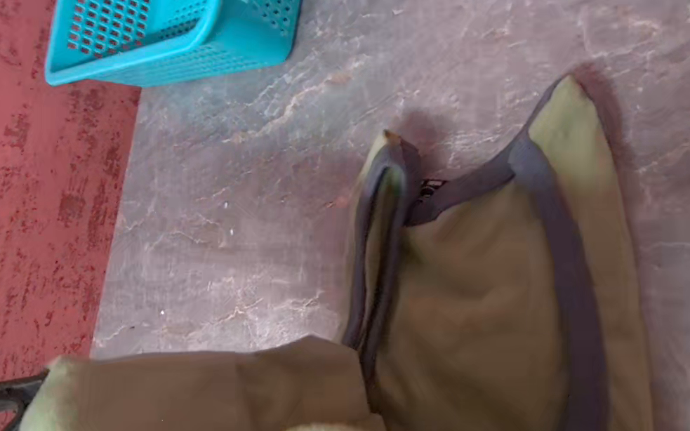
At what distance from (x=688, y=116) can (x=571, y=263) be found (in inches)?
3.49

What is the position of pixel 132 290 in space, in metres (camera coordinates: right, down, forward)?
(-0.254, 0.086, 0.574)

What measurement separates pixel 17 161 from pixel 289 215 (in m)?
0.41

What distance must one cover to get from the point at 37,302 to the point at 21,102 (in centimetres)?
23.9

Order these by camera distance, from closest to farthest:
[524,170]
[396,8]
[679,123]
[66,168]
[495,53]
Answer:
[679,123] < [524,170] < [495,53] < [396,8] < [66,168]

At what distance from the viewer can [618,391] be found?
0.22 meters

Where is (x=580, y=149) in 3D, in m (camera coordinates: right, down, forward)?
(0.130, -0.033, 0.258)

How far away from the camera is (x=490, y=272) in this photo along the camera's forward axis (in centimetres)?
28.6

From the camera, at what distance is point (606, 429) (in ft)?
0.73

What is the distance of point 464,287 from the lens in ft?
0.97

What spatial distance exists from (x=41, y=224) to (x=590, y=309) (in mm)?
652

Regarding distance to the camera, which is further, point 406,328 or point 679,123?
point 406,328

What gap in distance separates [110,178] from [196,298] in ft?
0.99

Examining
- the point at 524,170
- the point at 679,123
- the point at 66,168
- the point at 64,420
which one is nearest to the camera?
the point at 64,420

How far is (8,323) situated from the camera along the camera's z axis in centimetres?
60.7

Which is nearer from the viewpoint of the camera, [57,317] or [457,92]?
[457,92]

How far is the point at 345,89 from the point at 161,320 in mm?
314

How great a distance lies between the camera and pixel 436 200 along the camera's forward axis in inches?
12.47

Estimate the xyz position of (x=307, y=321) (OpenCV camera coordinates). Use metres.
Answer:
(-0.029, 0.081, 0.377)

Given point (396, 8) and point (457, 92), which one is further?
point (396, 8)

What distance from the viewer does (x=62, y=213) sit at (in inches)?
25.49

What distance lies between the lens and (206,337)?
46.1cm

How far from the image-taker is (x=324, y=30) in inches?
16.85
